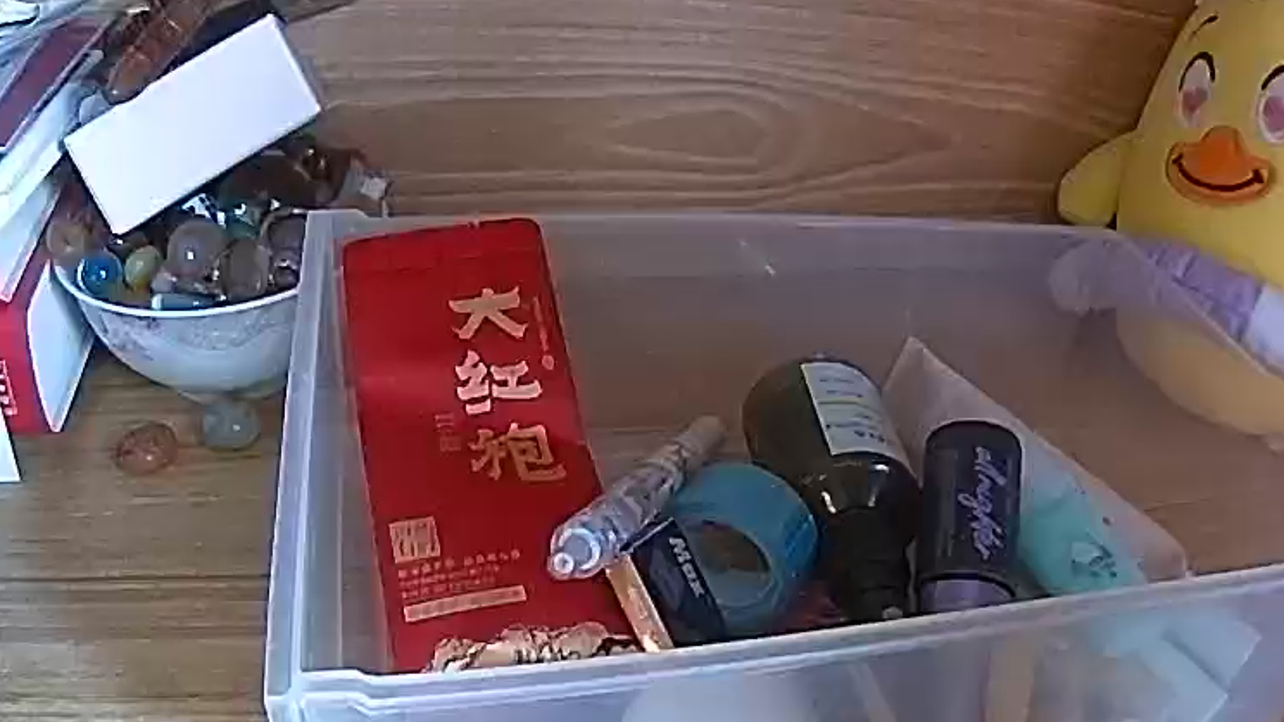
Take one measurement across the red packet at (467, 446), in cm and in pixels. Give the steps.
Real size ≈ 5.3 cm
Opposite edges: (365, 461), (582, 430)
Size in pixels = √((582 − 365)² + (461 − 430)²) = 219 px
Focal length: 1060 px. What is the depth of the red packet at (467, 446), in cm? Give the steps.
Distance from the camera = focal length × real size / size in pixels = 1060 × 5.3 / 219 = 25.7 cm
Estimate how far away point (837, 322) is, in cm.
32.3
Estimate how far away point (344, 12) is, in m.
0.33
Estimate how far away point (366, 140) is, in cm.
36.3
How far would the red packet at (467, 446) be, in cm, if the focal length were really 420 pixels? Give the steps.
Distance from the camera = focal length × real size / size in pixels = 420 × 5.3 / 219 = 10.2 cm
